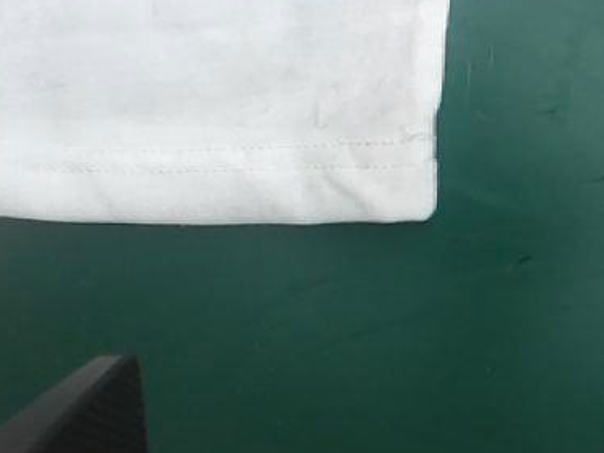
How far apart are the fingertips and the T-shirt @ (143,13) in millimeters? Leave out the unit. -> 139
